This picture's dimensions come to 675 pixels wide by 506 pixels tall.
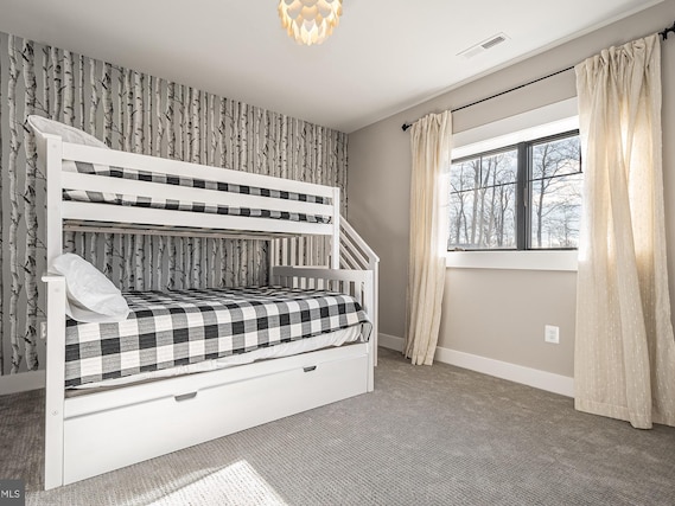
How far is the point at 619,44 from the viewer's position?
2.21 meters

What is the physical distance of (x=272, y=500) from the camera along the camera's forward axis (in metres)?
1.30

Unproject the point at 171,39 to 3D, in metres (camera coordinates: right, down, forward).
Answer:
(-1.04, -1.34, 2.36)

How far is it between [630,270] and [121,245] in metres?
3.10

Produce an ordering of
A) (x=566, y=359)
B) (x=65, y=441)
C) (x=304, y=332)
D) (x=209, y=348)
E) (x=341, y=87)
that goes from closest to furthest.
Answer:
(x=65, y=441), (x=209, y=348), (x=304, y=332), (x=566, y=359), (x=341, y=87)

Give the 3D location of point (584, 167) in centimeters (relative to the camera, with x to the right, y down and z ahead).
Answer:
(141, -49, 225)

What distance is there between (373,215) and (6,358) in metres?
3.02

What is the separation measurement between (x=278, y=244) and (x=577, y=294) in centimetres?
233

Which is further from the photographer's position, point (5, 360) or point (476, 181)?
point (476, 181)

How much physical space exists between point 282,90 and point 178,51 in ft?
2.82

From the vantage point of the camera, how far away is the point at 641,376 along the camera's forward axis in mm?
1959

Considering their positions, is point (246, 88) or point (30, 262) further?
point (246, 88)

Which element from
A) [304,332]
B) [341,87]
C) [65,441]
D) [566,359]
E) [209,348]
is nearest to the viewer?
[65,441]

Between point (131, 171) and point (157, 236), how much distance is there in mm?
1076

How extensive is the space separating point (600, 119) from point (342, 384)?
82.2 inches

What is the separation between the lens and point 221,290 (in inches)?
106

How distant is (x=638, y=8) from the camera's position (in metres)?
2.13

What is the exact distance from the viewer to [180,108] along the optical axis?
2.98 metres

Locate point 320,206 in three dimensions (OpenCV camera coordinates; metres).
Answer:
(-0.12, -0.32, 2.61)

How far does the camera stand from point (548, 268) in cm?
252

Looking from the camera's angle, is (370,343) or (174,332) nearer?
(174,332)

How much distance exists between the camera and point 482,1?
6.73ft

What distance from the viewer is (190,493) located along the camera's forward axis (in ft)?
4.35
